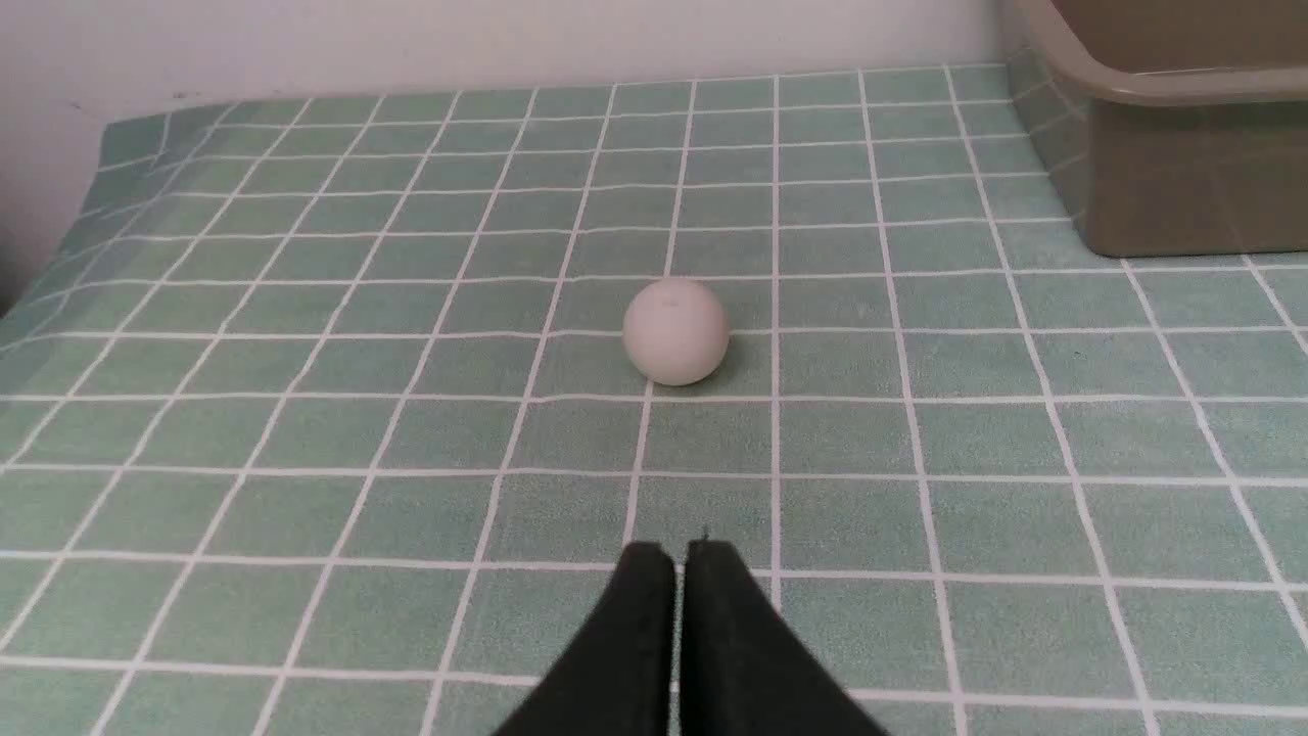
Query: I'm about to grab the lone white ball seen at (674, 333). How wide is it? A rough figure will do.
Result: ~5 centimetres.
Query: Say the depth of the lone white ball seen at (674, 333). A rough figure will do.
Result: ~40 centimetres.
